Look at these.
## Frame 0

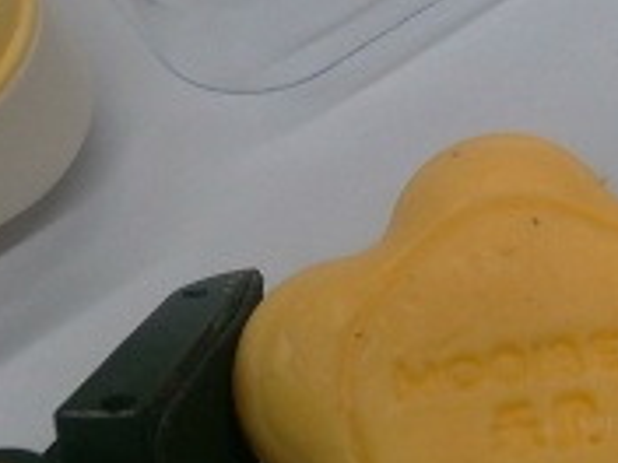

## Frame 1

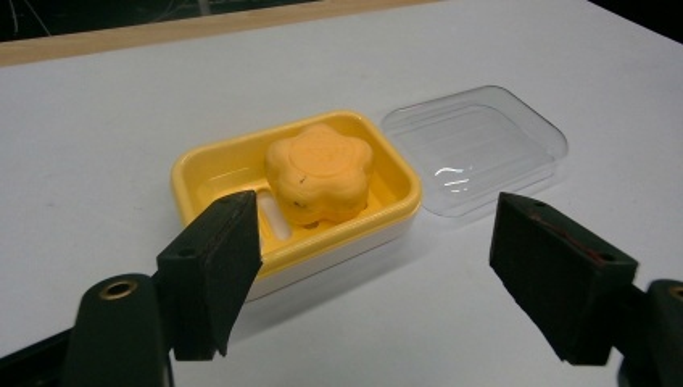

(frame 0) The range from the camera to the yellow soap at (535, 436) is 6.0 centimeters.
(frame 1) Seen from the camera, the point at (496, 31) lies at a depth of 42.2 centimeters.
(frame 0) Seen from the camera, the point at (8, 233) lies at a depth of 13.6 centimeters.
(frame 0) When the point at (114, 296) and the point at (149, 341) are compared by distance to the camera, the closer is the point at (149, 341).
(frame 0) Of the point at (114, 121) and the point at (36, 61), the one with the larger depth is the point at (114, 121).
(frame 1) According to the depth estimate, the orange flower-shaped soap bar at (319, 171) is 18.8 centimeters from the camera.
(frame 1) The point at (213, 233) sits 7.4 centimeters from the camera.
